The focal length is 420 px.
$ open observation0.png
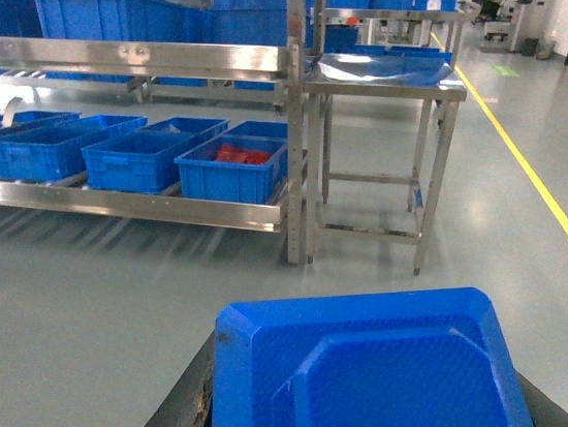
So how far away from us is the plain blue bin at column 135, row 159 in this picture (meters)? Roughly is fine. Around 1.6 m.
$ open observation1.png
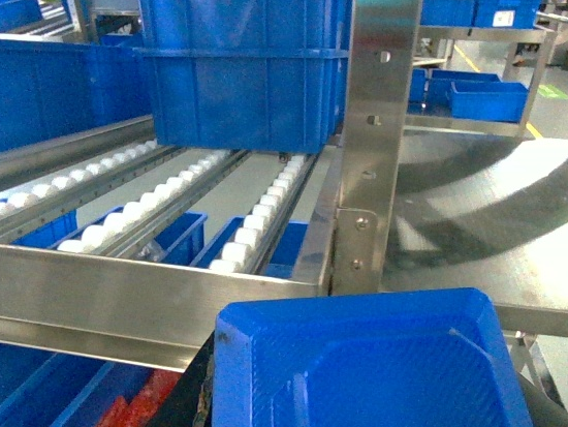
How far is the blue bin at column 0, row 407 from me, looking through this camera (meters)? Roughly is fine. Around 0.7 m.
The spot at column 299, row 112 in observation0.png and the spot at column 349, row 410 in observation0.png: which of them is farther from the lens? The spot at column 299, row 112 in observation0.png.
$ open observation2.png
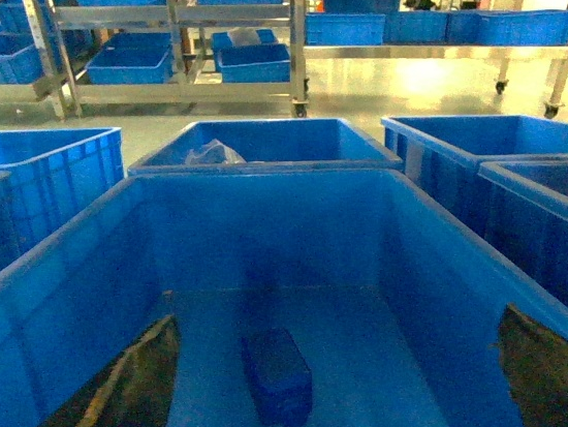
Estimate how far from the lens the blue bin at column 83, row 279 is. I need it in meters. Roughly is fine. Around 0.3 m.
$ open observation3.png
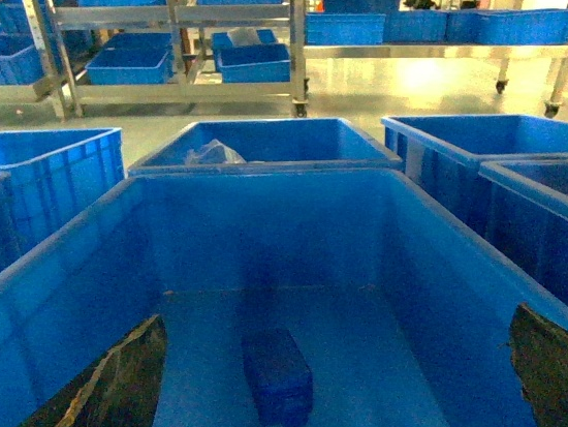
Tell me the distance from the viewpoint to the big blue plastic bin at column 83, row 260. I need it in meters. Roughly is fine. Around 0.3 m.
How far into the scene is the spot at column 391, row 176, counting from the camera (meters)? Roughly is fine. Around 0.5 m.
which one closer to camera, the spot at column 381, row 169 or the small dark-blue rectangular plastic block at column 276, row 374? The small dark-blue rectangular plastic block at column 276, row 374.
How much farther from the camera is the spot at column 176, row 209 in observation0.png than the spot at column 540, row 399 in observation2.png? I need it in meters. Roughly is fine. 1.5 m.
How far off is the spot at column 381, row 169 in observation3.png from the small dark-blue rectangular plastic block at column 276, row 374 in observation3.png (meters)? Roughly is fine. Around 0.3 m.
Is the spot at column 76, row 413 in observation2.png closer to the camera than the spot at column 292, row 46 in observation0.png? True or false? True.
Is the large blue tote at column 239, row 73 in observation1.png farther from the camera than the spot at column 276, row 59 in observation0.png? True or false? False.
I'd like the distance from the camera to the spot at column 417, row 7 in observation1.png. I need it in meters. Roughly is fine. Around 0.3 m.
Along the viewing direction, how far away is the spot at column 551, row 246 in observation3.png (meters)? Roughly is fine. Around 0.4 m.
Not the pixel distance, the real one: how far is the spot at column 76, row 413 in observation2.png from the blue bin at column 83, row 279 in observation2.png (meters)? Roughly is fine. Around 0.3 m.
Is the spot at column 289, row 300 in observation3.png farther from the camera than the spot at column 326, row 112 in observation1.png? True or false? False.
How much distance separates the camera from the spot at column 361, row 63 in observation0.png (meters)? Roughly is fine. Around 1.8 m.
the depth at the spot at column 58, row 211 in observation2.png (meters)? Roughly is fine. Around 0.7 m.
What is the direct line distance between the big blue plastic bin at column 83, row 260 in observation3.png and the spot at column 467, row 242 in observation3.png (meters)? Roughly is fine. Around 0.3 m.
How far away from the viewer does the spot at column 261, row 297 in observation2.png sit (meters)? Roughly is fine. Around 0.5 m.
